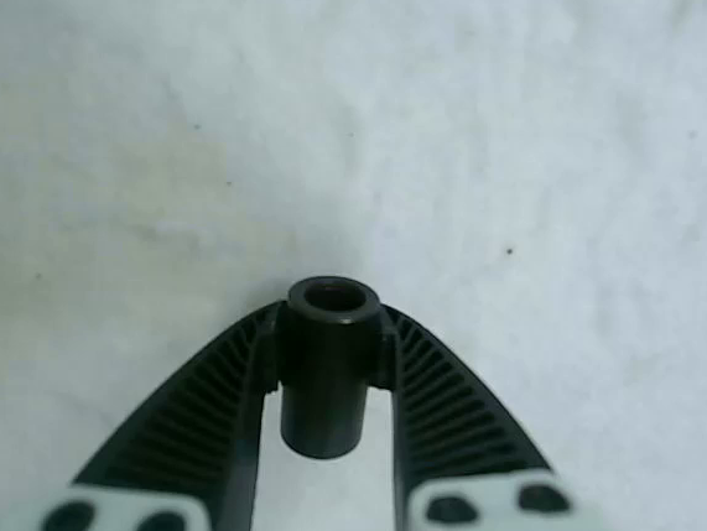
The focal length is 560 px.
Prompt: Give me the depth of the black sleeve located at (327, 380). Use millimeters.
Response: 119

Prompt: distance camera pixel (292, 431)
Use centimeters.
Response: 12.8

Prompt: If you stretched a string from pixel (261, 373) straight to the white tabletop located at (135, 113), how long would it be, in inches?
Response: 2.6

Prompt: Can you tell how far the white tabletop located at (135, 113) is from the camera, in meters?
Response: 0.126

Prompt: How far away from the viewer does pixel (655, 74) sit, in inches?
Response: 5.2

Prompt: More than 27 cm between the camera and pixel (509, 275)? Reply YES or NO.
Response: NO.

